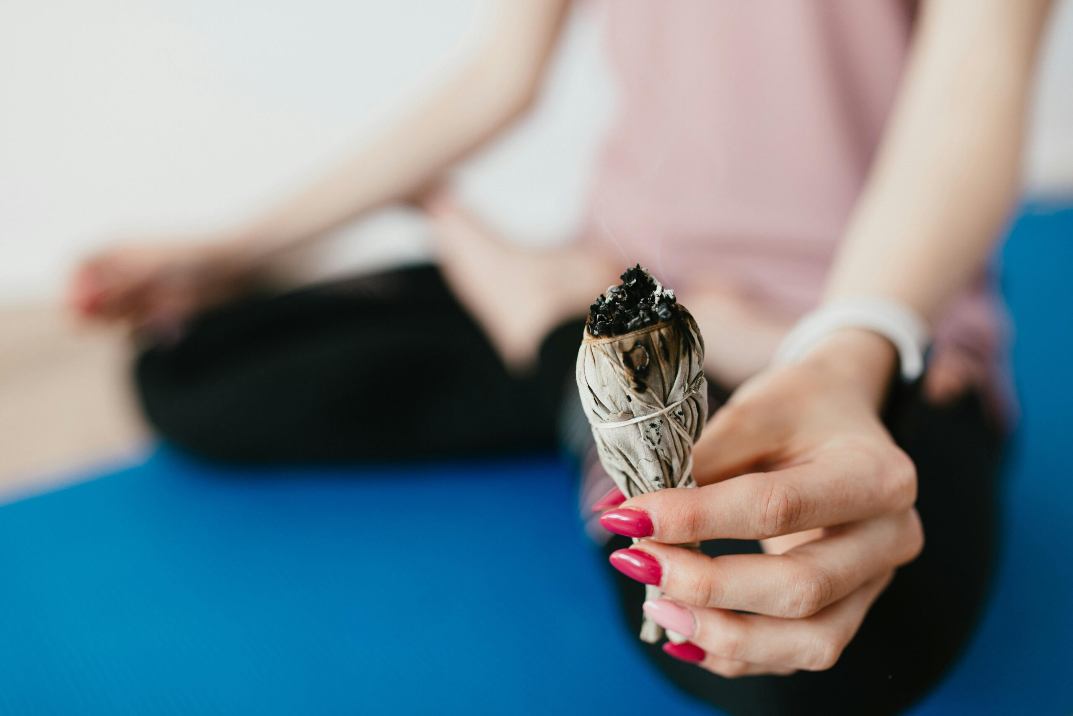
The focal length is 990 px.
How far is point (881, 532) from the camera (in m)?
0.327
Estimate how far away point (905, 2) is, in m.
0.559
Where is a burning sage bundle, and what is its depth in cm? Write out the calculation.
Location: (642, 391)
Edge pixels: (635, 269), (658, 639)
Span in the image = √((658 − 635)² + (639 − 269)²) = 371 px
Physical span ≈ 10.2 cm
Depth = focal length × physical span / span in the image = 990 × 10.2 / 371 = 27.2 cm
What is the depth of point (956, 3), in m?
0.457
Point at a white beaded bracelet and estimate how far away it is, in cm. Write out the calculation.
Location: (861, 318)
Edge pixels: (790, 329), (927, 331)
Span in the image = √((927 − 790)² + (331 − 329)²) = 137 px
Physical span ≈ 5.4 cm
Depth = focal length × physical span / span in the image = 990 × 5.4 / 137 = 39.0 cm
